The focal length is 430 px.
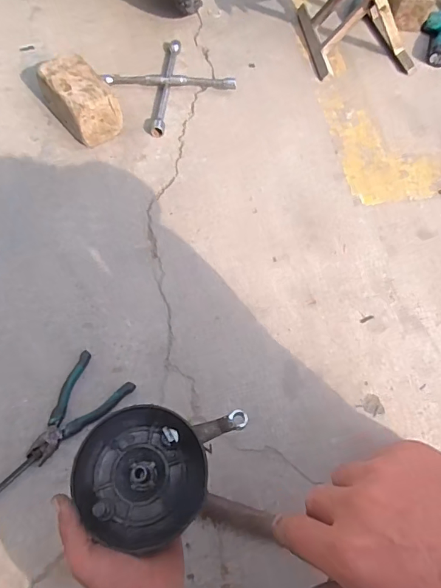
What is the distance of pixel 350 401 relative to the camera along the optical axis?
2.484 ft

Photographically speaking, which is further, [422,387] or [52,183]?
[52,183]

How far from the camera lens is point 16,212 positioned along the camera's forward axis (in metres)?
0.93

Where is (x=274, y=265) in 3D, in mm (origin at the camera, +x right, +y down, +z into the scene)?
(109, -58, 877)

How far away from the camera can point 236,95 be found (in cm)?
108.1

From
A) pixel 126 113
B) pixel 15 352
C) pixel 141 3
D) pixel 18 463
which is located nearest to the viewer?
pixel 18 463

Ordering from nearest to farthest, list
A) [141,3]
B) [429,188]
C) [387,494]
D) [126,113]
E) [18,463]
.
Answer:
[387,494] → [18,463] → [429,188] → [126,113] → [141,3]

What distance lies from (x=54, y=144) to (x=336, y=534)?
104.1 cm

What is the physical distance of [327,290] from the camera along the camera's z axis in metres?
0.85

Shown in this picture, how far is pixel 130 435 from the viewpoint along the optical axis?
43.9 centimetres

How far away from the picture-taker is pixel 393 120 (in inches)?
41.80

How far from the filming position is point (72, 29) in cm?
120.2

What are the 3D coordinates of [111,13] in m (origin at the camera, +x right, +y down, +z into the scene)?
(-0.307, -0.790, 1.223)

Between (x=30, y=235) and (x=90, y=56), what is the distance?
554 mm

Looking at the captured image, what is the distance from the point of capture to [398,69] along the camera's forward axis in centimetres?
114.5

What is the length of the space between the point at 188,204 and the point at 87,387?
0.44 meters

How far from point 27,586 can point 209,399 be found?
0.37 m

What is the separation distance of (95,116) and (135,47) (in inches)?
12.96

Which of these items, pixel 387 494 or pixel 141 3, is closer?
pixel 387 494

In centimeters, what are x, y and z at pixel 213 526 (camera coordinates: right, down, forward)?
(-1.1, 35.4, 66.1)

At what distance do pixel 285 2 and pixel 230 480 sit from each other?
1.30 metres

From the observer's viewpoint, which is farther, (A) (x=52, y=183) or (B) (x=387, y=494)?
(A) (x=52, y=183)

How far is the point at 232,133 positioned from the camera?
103.1cm
